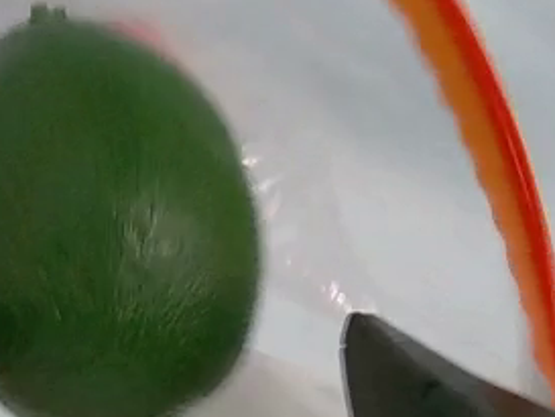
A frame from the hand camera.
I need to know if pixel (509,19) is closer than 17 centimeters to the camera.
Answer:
no
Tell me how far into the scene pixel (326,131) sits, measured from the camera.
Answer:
~37.2 centimeters
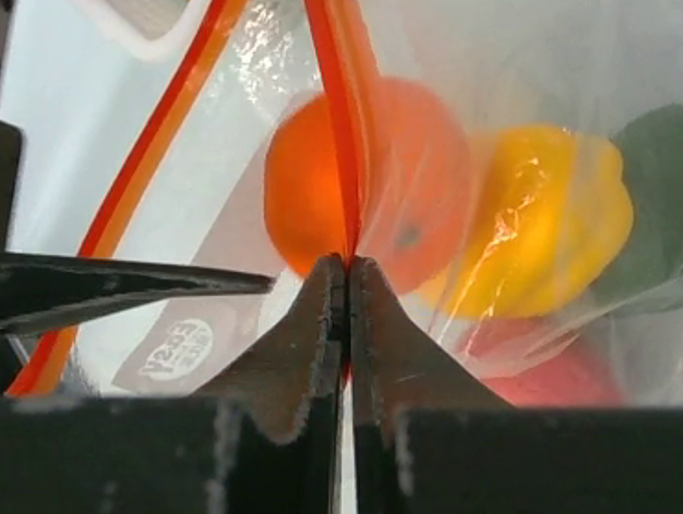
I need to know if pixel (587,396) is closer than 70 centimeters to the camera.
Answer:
yes
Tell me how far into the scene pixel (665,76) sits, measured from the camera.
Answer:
~32.6 centimeters
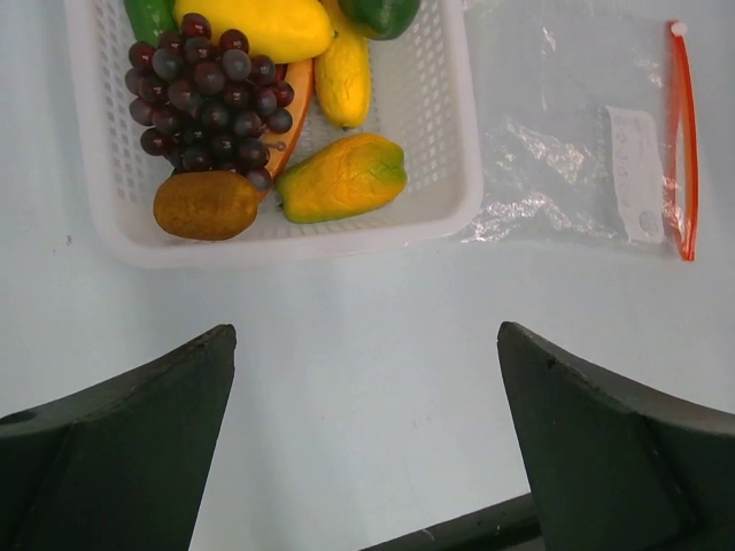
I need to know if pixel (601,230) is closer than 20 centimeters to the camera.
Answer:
no
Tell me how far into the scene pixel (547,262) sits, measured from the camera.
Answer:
~44.8 centimeters
